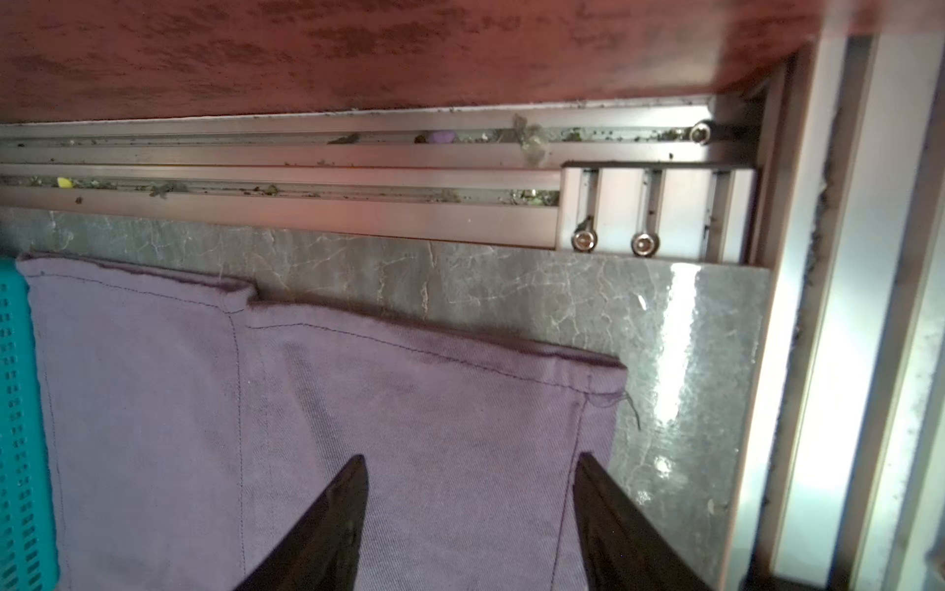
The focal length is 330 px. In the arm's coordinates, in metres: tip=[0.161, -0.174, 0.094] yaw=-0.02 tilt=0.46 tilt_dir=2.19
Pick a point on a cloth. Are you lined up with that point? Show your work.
Cloth: at (214, 397)
Going straight down, the gripper lands at: (512, 380)
Error right in the image: about -0.207 m
Error up in the image: about -0.035 m
Image right, in the arm's axes = (cos(yaw), sin(yaw)) = (cos(-0.02), sin(-0.02)) = (1.000, -0.020)
Image up, in the arm's axes = (-sin(yaw), cos(yaw)) = (0.020, 1.000)
Move = error right * image right + error up * image up = -0.207 * (1.000, -0.020) + (-0.035) * (0.020, 1.000) = (-0.208, -0.031) m
New position = tip + move = (0.161, -0.174) + (-0.208, -0.031) = (-0.047, -0.205) m
Length of the move = sqrt((-0.208)^2 + (-0.031)^2) = 0.210 m
Lined up (within 0.02 m)? 0.210 >= 0.02, so no
